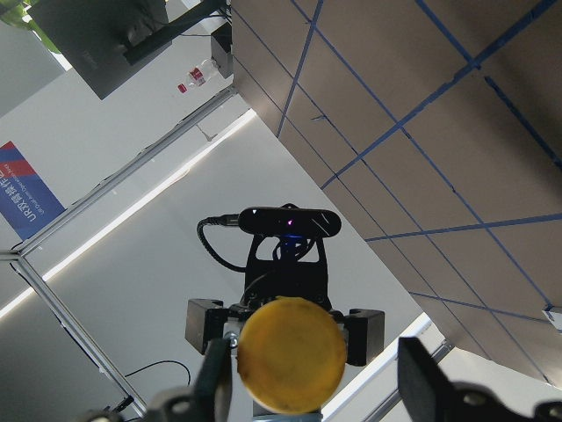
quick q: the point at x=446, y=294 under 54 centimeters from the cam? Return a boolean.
false

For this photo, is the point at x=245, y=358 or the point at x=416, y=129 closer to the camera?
the point at x=245, y=358

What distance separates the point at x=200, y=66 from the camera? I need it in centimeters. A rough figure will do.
142 centimeters

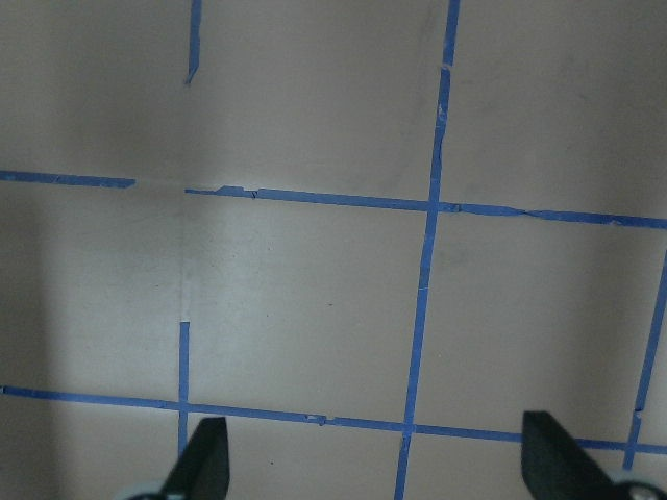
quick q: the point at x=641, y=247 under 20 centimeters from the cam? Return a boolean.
false

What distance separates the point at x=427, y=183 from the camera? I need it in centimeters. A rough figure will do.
48 centimeters

